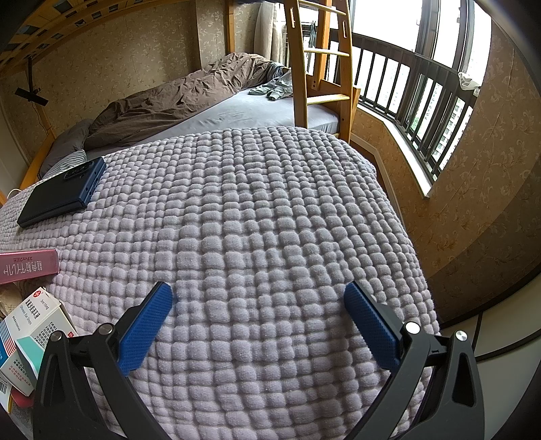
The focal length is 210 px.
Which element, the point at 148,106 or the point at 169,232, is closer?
the point at 169,232

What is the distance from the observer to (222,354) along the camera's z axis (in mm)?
91

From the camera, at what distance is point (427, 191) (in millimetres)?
861

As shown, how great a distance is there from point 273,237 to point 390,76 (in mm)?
1895

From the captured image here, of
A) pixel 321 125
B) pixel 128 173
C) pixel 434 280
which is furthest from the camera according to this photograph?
pixel 321 125

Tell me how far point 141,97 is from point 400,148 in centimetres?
195.1

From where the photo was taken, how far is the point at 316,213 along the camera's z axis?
0.455 feet

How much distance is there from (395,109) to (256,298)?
1.904 m

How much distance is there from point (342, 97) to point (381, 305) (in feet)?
4.047

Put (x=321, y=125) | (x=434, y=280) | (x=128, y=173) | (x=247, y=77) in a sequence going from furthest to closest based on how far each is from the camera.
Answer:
1. (x=247, y=77)
2. (x=321, y=125)
3. (x=434, y=280)
4. (x=128, y=173)

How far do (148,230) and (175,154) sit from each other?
8.9cm

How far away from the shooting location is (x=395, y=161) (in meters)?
1.180

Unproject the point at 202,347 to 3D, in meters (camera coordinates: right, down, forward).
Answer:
(-0.030, 0.060, 0.093)

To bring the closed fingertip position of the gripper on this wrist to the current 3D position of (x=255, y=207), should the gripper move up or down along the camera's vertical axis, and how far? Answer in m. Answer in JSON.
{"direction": "up", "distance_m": 0.052}

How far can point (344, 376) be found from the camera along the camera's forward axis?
8.1 cm

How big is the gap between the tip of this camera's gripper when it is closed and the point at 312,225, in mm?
51

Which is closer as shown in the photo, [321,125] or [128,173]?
[128,173]

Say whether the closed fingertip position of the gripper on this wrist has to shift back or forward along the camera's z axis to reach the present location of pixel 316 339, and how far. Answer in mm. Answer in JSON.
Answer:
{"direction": "back", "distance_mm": 35}

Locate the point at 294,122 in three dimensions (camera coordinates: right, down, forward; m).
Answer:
(0.169, -0.538, 0.941)

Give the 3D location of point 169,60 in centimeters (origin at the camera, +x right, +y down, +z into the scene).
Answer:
(-95.0, -176.8, 149.7)

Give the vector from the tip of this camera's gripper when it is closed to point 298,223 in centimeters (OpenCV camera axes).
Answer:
(2.3, -4.0, 0.4)

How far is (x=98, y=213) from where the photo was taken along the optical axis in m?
0.145

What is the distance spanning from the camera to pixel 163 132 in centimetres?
105.4

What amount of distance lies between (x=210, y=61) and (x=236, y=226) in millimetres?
2364

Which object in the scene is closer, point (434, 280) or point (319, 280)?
point (319, 280)

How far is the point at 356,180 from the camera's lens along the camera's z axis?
15.8cm

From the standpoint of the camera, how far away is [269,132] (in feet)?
0.651
